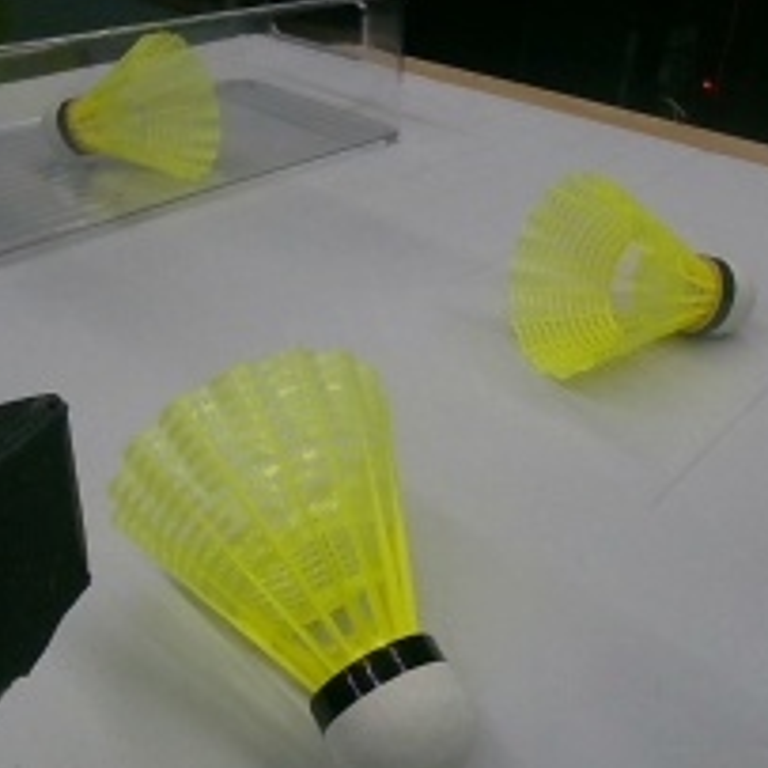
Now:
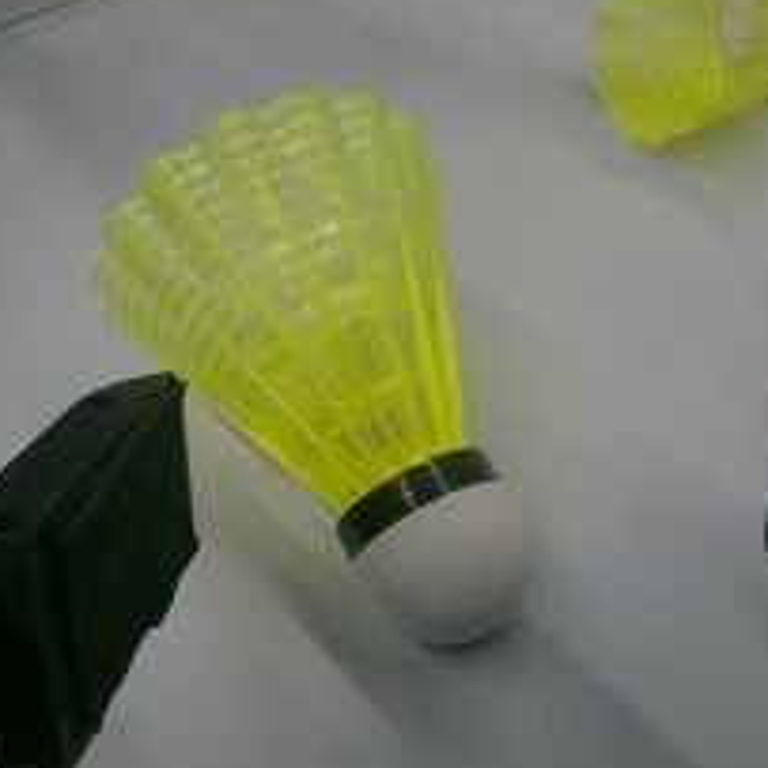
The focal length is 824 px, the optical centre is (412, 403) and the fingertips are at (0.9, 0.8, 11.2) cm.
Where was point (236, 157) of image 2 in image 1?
[240, 397]
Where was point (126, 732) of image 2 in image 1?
out of view
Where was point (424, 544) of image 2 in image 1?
[387, 714]
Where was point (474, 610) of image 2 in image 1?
out of view
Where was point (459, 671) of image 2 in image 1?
out of view
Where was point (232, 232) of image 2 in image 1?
[235, 456]
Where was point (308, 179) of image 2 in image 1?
[295, 415]
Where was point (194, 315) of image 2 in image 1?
[198, 522]
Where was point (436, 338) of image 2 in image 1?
[394, 543]
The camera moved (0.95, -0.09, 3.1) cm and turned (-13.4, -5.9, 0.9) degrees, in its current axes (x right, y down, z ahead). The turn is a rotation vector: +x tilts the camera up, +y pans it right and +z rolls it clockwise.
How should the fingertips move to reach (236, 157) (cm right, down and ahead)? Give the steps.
In image 1: (240, 397)
Lens distortion: small
Without the rotation = (240, 397) rotated by (13.4, 5.9, -0.9) degrees = (322, 204)
Shift in x = 322 - 236 = 86 px
Pixels from centre = 322 - 412 = -90 px
Depth = (focal length * move right - pixels from centre * move ahead) / shift = (824 * 0.95 - (-90) * 3.1) / 86 = (782.8 - (-279)) / 86 = 1061.8 / 86 = 12.3 cm
Right of the camera = (x - centre x) * depth / focal length = (236 - 412) * 12.3 / 824 = -2.6 cm
Down from the camera = (y - centre y) * depth / focal length = (157 - 403) * 12.3 / 824 = -3.7 cm
Offset = (right, down, depth) - fingertips = (-2.6, -3.7, 12.3) - (0.9, 0.8, 11.2) = (-3.5, -4.5, 1.1) cm
Between the fingers? no
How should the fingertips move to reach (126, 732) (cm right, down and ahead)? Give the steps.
In image 1: out of view, so can't triangulate
Estimated depth ~ 12.4 cm
Right of the camera = (x - centre x) * depth / focal length = (126 - 412) * 12.4 / 824 = -4.3 cm
Down from the camera = (y - centre y) * depth / focal length = (732 - 403) * 12.4 / 824 = 5.0 cm
Offset = (right, down, depth) - fingertips = (-4.3, 5.0, 12.4) - (0.9, 0.8, 11.2) = (-5.2, 4.2, 1.2) cm
Between the fingers? no
